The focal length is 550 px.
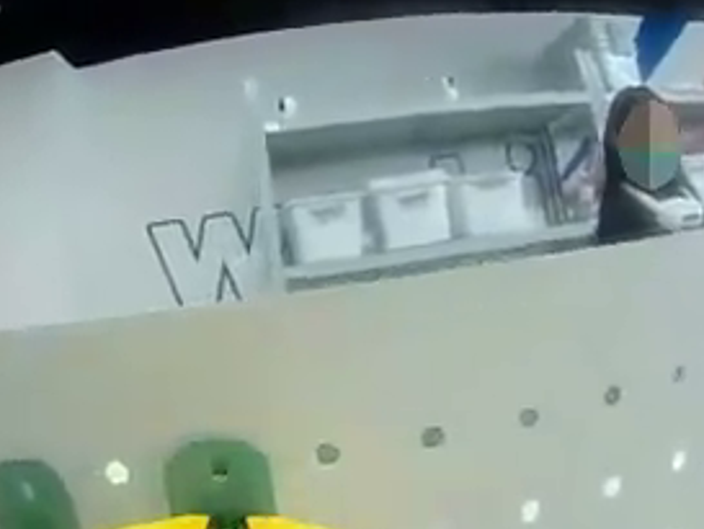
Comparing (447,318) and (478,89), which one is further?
(478,89)

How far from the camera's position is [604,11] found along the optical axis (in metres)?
3.024

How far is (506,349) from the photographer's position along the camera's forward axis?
130 mm

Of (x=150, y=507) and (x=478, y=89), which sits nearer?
(x=150, y=507)

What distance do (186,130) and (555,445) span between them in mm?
2745

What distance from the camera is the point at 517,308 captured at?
131mm

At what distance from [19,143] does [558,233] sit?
2613 mm

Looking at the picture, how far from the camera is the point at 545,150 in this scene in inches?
111.31

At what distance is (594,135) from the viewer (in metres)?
2.734

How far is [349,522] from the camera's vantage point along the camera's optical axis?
123 mm

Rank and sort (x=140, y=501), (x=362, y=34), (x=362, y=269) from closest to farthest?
1. (x=140, y=501)
2. (x=362, y=269)
3. (x=362, y=34)

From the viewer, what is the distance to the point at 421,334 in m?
0.128

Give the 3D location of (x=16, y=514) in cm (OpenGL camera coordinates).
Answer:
(-8.4, -6.7, -11.2)

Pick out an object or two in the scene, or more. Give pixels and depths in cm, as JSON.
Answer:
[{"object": "green hook", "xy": [220, 478], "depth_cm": 12.1}]

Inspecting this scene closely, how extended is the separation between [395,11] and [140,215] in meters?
1.771

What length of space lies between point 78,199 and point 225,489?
274.0cm

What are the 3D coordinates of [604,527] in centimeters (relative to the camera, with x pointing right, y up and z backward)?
(7.6, -7.2, -13.0)

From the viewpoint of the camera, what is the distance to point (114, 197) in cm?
254.7
